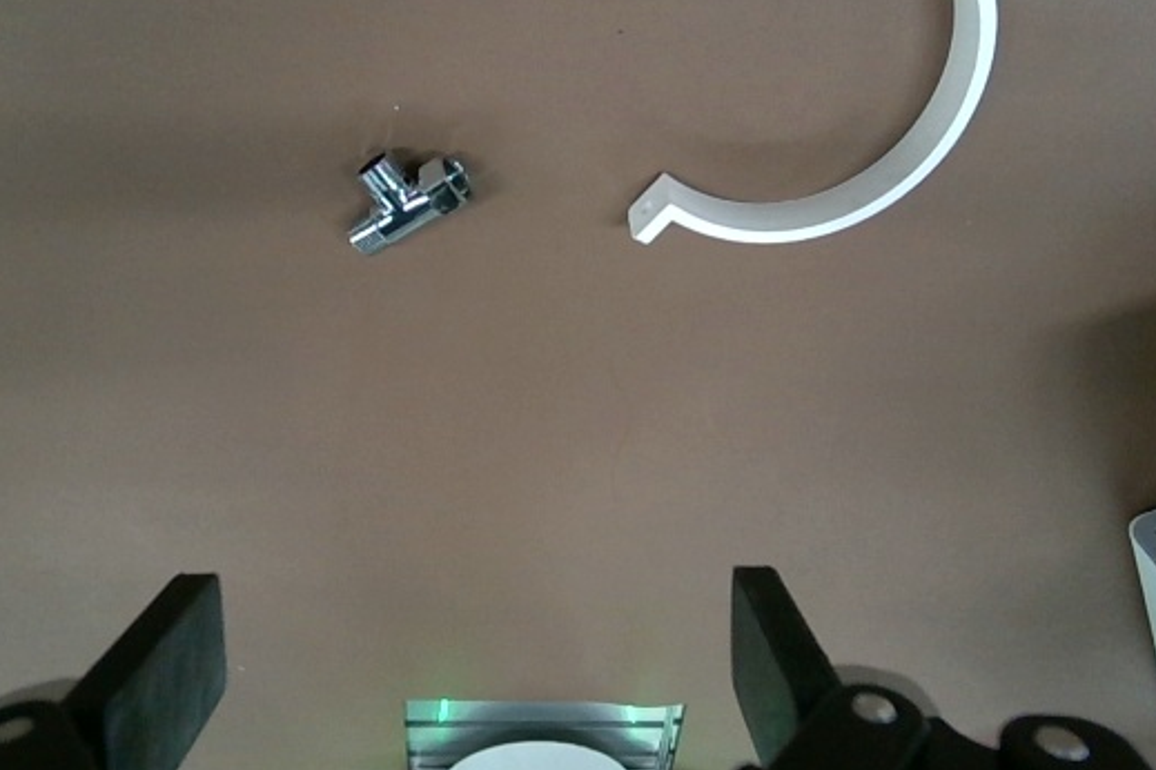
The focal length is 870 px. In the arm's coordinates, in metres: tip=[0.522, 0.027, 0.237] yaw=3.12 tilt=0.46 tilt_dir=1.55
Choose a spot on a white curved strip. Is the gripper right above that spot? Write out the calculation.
White curved strip: pixel (671, 203)
Spot straight below the gripper: (511, 110)
Gap right in the picture ≈ 0.070 m
Gap up in the picture ≈ -0.039 m
Picture right, in the arm's axes = (cos(yaw), sin(yaw)) = (cos(3.12), sin(3.12)) = (-1.000, 0.022)
Picture up, in the arm's axes = (-sin(yaw), cos(yaw)) = (-0.022, -1.000)
Move = gap right · picture right + gap up · picture up = 0.070 · (-1.000, 0.022) + (-0.039) · (-0.022, -1.000) = (-0.069, 0.041) m
New position = tip + move = (0.522, 0.027) + (-0.069, 0.041) = (0.453, 0.068) m
Length of the move = √((-0.069)² + 0.041²) = 0.080 m
Lined up (within 0.02 m)? 0.080 ≥ 0.02, so no
